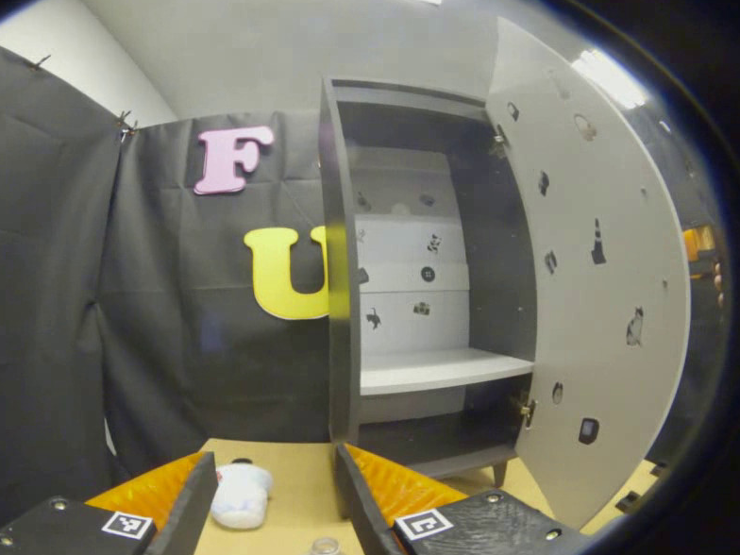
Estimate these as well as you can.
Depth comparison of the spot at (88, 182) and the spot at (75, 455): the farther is the spot at (88, 182).
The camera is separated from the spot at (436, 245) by 861 millimetres.
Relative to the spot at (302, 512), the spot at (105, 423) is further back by 180 millimetres.
